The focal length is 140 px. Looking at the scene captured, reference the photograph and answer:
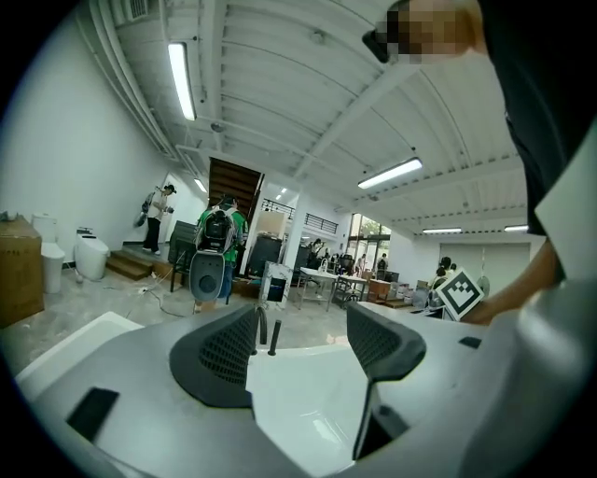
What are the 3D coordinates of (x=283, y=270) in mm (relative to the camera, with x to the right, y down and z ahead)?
(-327, 593, 2451)

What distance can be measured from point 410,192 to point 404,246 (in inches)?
148.77

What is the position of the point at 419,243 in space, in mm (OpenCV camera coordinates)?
(4705, 250, 4678)

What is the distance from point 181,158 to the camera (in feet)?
8.232

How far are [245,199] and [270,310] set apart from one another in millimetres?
2961

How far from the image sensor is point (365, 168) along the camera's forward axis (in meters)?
2.405

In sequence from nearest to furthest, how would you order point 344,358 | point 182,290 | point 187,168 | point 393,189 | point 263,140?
point 344,358 < point 182,290 < point 263,140 < point 393,189 < point 187,168

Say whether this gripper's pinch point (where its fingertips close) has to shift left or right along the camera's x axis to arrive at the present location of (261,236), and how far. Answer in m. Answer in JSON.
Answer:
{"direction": "left", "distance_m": 0.885}

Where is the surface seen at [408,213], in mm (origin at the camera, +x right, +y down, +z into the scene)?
(3149, -700, 3565)

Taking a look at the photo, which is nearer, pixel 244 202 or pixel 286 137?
pixel 286 137

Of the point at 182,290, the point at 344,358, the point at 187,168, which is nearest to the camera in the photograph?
the point at 344,358

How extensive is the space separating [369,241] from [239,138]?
5.465 metres

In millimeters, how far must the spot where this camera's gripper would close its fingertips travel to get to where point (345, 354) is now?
944

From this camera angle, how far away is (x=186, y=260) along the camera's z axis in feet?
6.986

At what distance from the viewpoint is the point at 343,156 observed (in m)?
2.255

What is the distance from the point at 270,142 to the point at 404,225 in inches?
181.28

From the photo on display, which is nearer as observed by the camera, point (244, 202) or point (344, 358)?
point (344, 358)

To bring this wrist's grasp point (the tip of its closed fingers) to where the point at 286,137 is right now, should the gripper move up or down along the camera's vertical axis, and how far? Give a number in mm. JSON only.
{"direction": "up", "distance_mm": 1749}

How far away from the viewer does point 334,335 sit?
74.87 inches

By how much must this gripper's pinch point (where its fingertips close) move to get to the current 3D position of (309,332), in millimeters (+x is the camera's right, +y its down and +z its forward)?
(106, 1376, 1752)

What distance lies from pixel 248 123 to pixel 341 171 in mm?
1959

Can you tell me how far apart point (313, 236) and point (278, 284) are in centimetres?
281.5

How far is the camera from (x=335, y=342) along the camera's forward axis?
1717 millimetres

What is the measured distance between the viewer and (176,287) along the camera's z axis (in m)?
1.934

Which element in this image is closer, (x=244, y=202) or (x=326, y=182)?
(x=326, y=182)

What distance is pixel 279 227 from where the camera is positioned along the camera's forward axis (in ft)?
13.955

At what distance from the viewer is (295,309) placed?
2.617 metres
